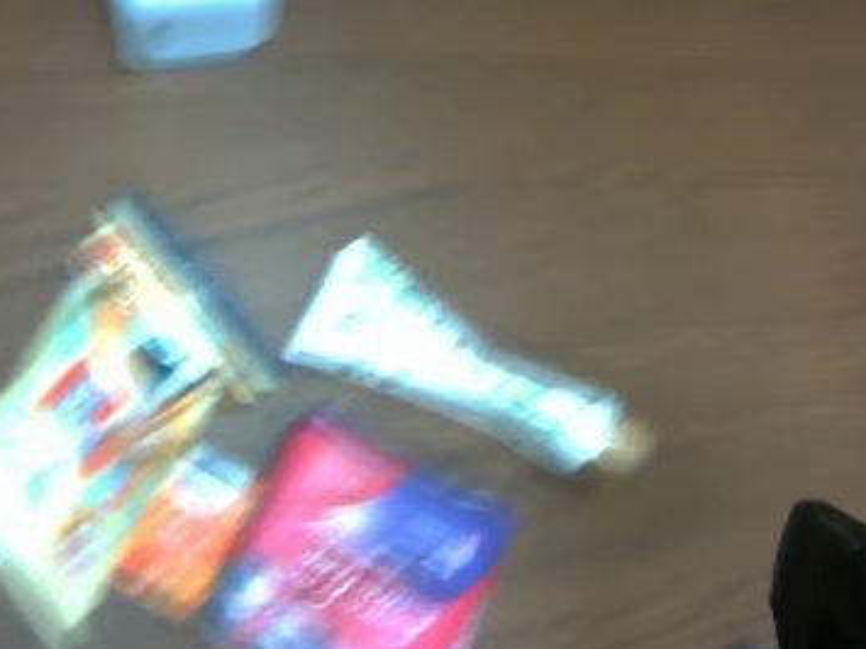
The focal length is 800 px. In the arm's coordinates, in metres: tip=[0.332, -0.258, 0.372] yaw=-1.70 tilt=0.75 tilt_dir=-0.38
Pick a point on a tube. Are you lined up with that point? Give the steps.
Tube: pixel (376, 335)
Going straight down, the gripper lands at: (191, 492)
Gap right in the image ≈ 0.107 m
Gap up in the image ≈ 0.094 m
Image right, in the arm's axes = (cos(yaw), sin(yaw)) = (cos(-1.70), sin(-1.70)) = (-0.129, -0.992)
Image up, in the arm's axes = (-sin(yaw), cos(yaw)) = (0.992, -0.129)
Move = gap right × image right + gap up × image up = 0.107 × (-0.129, -0.992) + 0.094 × (0.992, -0.129) = (0.079, -0.118) m
Target = tip + move = (0.332, -0.258) + (0.079, -0.118) = (0.411, -0.376) m
Length of the move = √(0.079² + (-0.118)²) = 0.142 m
Lined up (within 0.02 m)? 0.142 ≥ 0.02, so no
